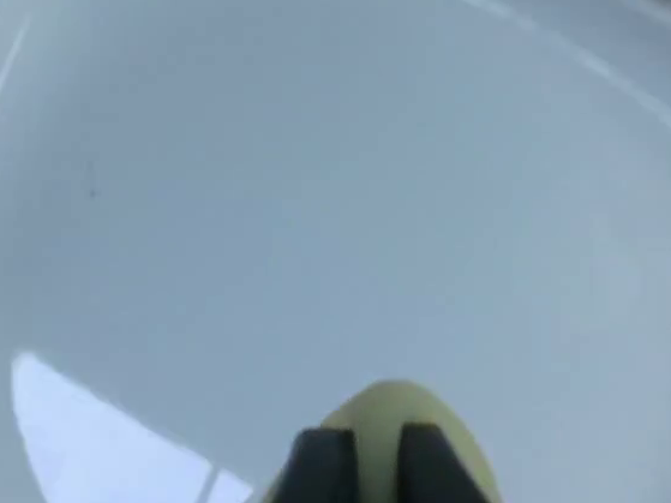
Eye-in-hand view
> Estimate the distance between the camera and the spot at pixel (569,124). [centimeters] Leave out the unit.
27.3
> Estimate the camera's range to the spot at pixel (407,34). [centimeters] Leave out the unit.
28.3
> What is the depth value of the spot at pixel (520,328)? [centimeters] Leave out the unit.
28.2
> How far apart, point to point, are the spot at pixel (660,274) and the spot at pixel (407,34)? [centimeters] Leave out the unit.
8.9
